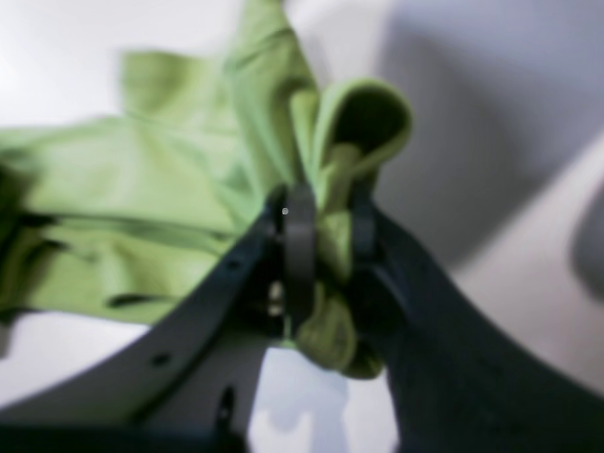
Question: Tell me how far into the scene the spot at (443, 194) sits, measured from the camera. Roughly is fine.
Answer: 17 cm

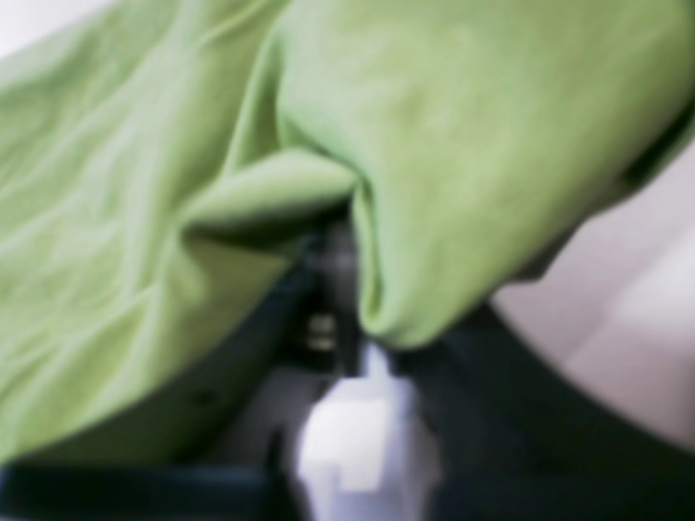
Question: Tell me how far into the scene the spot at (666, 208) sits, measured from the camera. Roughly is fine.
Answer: 10 cm

